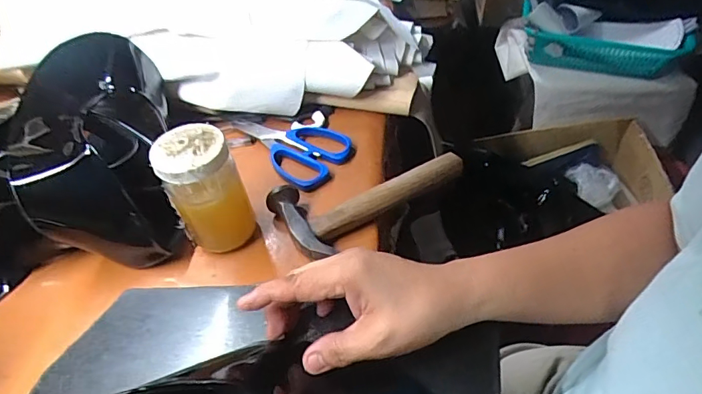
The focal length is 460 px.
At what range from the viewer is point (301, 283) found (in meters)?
0.304

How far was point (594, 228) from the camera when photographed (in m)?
0.362

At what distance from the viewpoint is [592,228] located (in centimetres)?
36.3

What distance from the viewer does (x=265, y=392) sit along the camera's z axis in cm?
30.9

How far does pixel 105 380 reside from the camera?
33.1 centimetres

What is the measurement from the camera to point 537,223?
0.891m

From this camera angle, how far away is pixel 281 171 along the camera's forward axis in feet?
1.615

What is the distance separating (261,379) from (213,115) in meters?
0.340

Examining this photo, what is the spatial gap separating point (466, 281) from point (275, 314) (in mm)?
138

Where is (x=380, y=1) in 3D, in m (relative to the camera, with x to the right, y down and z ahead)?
(0.051, -0.336, 0.793)

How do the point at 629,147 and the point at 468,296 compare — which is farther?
the point at 629,147

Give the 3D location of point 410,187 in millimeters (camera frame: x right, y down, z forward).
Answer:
(57, -9, 442)

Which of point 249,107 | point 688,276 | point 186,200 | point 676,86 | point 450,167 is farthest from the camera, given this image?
point 676,86

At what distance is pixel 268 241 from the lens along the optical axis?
43.8 centimetres

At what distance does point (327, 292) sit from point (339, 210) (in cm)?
13.2

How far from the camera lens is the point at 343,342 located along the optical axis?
0.302 metres

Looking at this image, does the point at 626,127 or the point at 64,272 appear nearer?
the point at 64,272

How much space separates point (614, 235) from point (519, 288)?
90mm

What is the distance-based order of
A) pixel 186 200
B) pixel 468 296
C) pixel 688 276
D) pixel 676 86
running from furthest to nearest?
1. pixel 676 86
2. pixel 186 200
3. pixel 468 296
4. pixel 688 276

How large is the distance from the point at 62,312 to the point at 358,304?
274 millimetres

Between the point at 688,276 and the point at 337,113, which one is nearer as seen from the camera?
the point at 688,276

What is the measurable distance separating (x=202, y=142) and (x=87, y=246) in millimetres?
143

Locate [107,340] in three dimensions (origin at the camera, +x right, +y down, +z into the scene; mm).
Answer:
(-187, 111, 353)
